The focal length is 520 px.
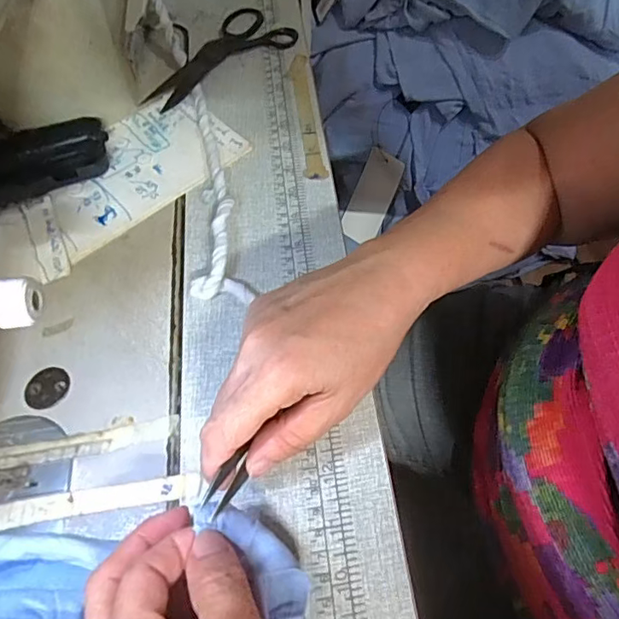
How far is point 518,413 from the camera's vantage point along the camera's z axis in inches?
13.49

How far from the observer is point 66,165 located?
0.408m

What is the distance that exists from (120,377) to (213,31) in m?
0.355

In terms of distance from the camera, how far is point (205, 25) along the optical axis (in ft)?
1.641

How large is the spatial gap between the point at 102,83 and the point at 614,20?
0.505 meters

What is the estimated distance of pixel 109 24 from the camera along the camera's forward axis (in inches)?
15.41

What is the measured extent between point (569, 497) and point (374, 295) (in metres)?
0.172

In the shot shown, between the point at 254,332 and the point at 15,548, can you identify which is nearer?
the point at 254,332

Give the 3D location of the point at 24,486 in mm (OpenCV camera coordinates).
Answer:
(-148, 91, 306)

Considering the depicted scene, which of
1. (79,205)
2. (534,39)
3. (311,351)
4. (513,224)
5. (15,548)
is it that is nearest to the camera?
(311,351)

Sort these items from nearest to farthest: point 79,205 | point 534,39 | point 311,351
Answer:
point 311,351 < point 79,205 < point 534,39

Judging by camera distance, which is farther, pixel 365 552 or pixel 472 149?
pixel 472 149

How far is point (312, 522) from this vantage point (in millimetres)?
289

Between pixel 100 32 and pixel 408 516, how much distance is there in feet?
1.605

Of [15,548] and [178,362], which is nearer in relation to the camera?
[15,548]

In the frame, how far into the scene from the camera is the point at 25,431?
320 millimetres

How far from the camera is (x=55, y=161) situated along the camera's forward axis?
406mm

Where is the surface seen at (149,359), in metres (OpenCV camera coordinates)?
(-0.096, 0.029, 0.337)

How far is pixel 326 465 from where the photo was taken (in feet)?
0.988

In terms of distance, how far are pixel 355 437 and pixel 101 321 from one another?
0.178m

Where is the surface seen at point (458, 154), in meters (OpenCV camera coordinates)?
(0.169, -0.175, 0.552)

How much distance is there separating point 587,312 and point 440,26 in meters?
0.396

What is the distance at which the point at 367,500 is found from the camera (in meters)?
0.292
